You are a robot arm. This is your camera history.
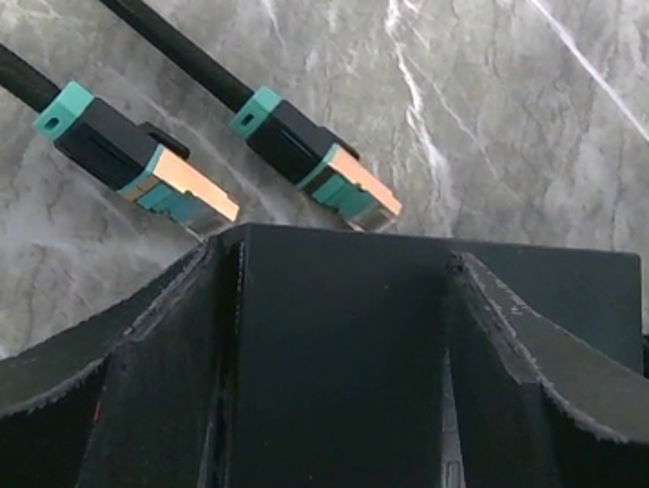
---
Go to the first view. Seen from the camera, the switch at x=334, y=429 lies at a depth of 136 millimeters.
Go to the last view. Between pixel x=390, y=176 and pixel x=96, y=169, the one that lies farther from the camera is pixel x=390, y=176.
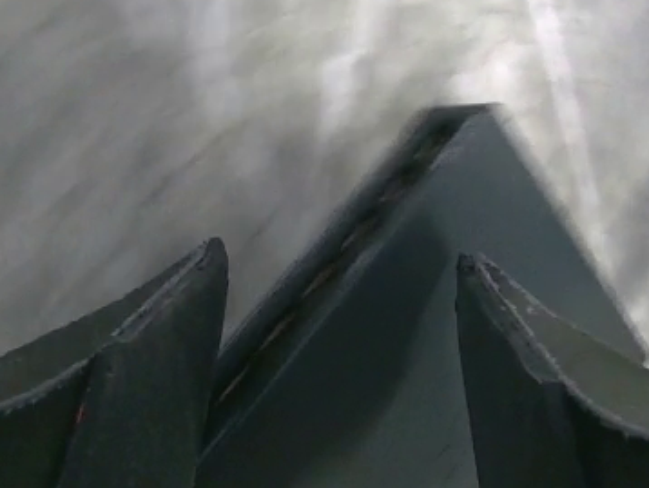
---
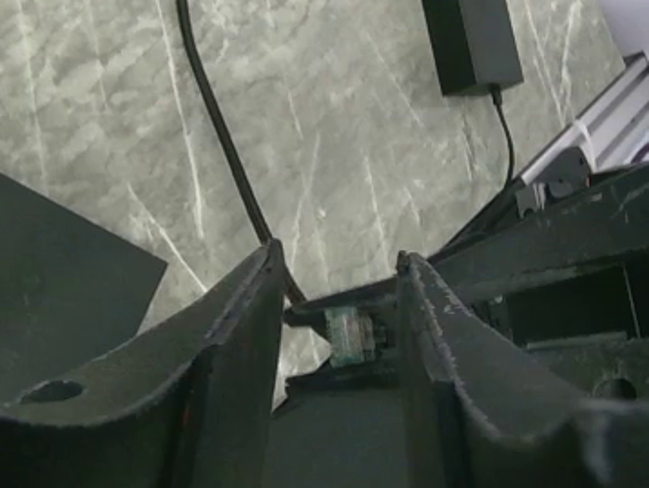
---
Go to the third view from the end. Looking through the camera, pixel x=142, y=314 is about 107 millimeters away.
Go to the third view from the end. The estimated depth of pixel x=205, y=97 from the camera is 163 millimeters.
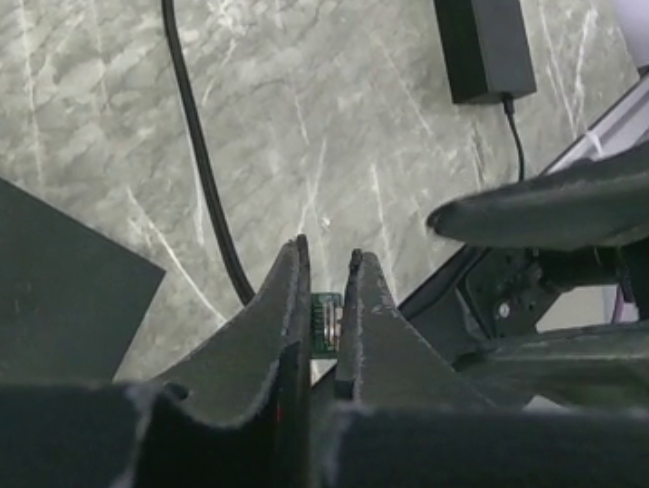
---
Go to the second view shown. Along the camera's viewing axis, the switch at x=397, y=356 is 163 millimeters out.
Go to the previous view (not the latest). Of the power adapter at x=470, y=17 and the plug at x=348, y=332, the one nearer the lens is the plug.
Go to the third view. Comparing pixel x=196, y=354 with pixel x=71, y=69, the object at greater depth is pixel x=71, y=69.
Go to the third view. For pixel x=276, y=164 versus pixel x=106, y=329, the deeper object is pixel x=276, y=164.
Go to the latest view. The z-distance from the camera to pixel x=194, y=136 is 385 millimeters.
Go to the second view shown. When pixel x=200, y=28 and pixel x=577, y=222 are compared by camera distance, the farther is pixel x=577, y=222.
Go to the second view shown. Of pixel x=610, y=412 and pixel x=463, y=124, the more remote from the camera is pixel x=463, y=124.
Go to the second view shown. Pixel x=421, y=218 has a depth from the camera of 161 millimeters.
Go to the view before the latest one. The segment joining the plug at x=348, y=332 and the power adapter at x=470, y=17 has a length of 384 millimeters.
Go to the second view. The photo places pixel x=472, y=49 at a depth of 191 millimeters.
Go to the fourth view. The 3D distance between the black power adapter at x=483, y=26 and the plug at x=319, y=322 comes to 426 millimeters.
